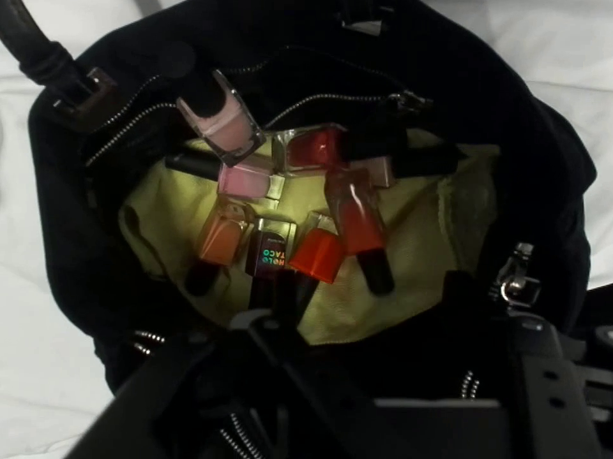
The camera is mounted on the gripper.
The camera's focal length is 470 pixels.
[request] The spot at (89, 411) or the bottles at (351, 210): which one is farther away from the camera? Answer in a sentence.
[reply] The farther one is the bottles at (351, 210).
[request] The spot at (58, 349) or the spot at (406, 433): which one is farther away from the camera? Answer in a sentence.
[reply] The farther one is the spot at (58, 349).
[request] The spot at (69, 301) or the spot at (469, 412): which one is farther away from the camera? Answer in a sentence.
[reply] The farther one is the spot at (69, 301).
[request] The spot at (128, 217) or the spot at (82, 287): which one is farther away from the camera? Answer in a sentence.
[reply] The farther one is the spot at (128, 217).
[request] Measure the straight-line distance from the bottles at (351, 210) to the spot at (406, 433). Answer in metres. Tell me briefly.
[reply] 0.212 meters
